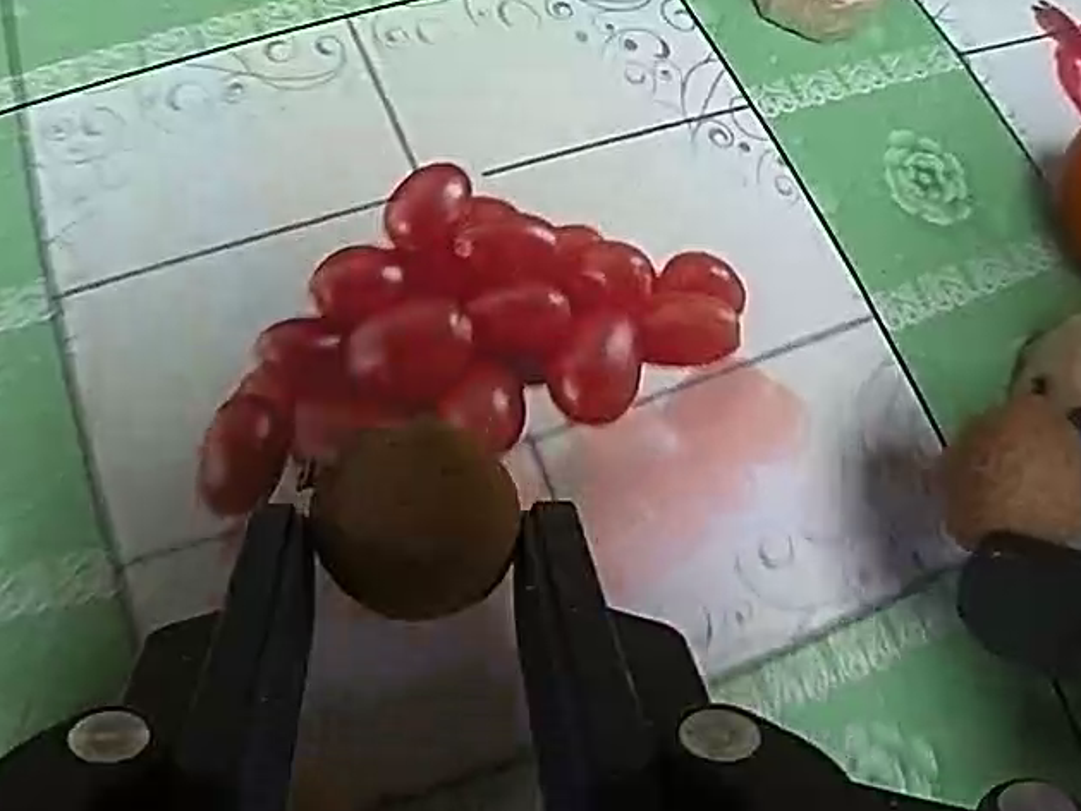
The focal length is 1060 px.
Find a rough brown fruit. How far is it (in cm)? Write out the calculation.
Pixel: (408, 512)
Edge pixels: (336, 459), (495, 584)
Size in pixels = √((495 - 336)² + (584 - 459)²) = 202 px
True size ≈ 2.3 cm
Distance = focal length × true size / size in pixels = 1060 × 2.3 / 202 = 12.1 cm
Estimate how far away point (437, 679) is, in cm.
14.7
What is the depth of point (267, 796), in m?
0.08
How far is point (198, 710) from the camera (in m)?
0.08
